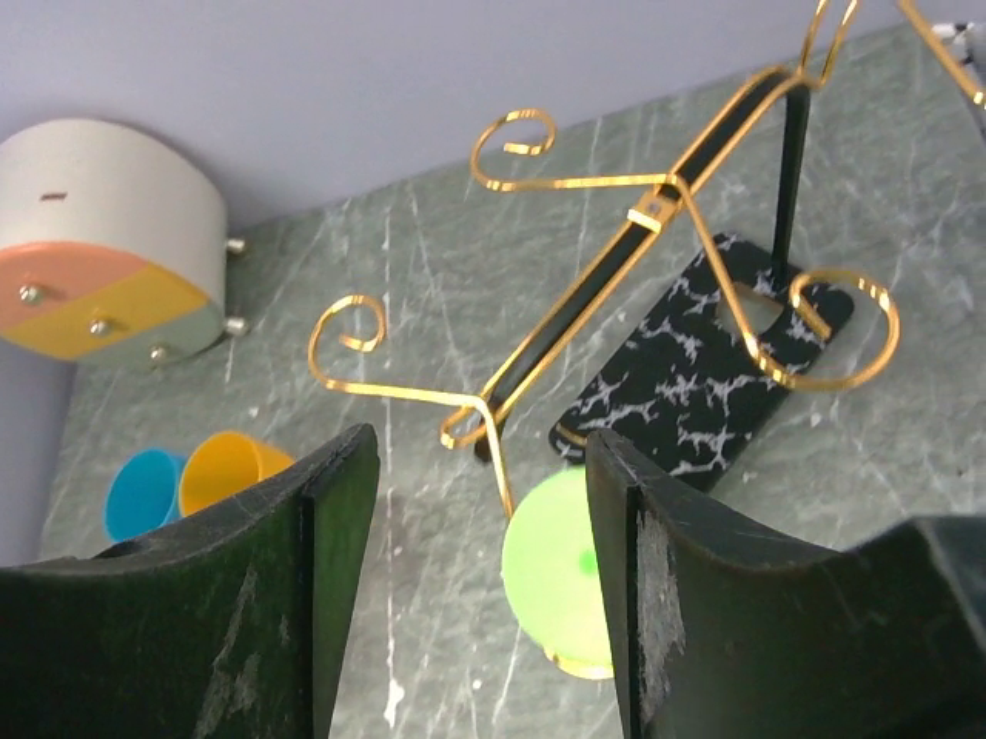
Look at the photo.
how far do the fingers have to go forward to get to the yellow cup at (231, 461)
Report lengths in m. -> It's 0.186 m.
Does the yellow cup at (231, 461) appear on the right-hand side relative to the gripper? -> No
